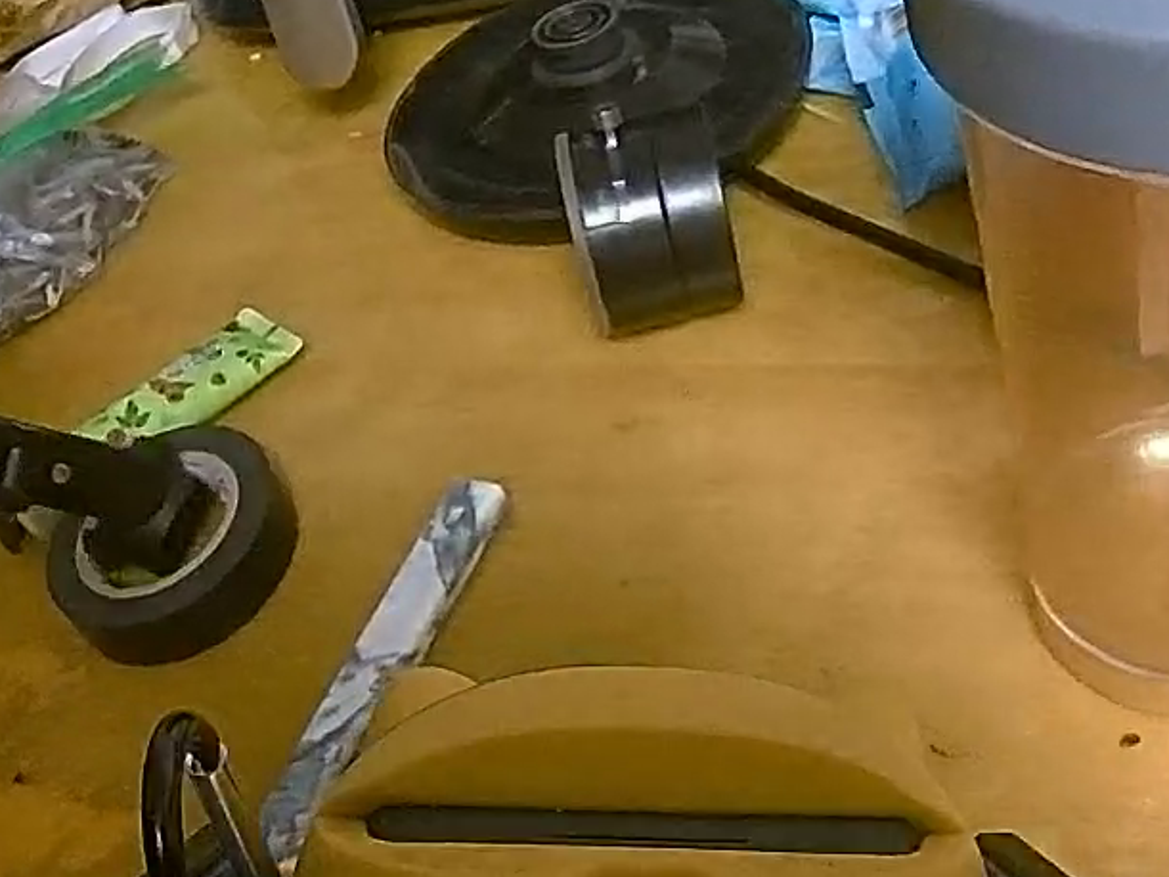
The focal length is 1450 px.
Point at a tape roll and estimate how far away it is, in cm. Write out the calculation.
Position in the image: (645, 215)
Edges: (630, 128), (669, 323)
Span in pixels = sqrt((669 - 630)**2 + (323 - 128)**2) = 199 px
True span ~ 5.3 cm
Distance = focal length * true span / span in pixels = 1450 * 5.3 / 199 = 38.6 cm
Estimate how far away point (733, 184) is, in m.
0.436
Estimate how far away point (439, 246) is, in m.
0.461
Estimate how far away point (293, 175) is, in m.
0.514
